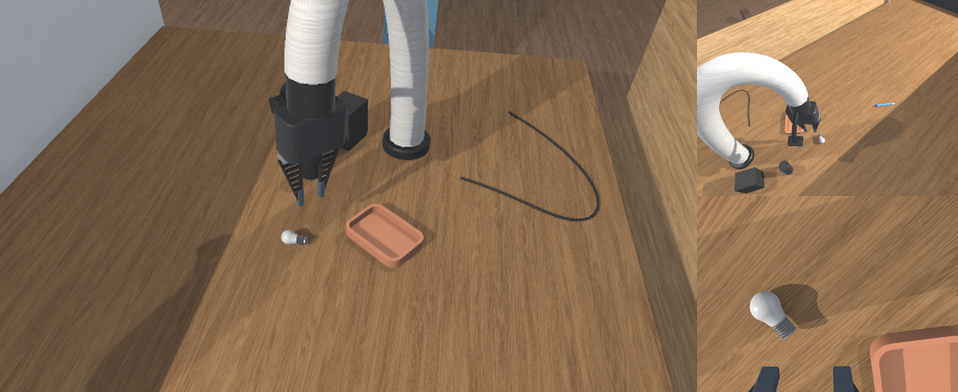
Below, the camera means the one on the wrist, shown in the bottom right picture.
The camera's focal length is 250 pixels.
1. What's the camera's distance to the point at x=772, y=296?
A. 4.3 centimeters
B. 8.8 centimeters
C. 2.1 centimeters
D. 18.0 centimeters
D.
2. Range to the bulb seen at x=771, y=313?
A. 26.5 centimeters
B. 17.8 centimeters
B.
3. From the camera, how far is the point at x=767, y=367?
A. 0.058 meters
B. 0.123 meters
B.
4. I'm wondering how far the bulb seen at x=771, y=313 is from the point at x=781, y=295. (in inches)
0.8 inches
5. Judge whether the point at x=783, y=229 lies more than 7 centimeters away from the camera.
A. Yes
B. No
A.
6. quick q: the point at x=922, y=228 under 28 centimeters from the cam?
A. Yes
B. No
A.
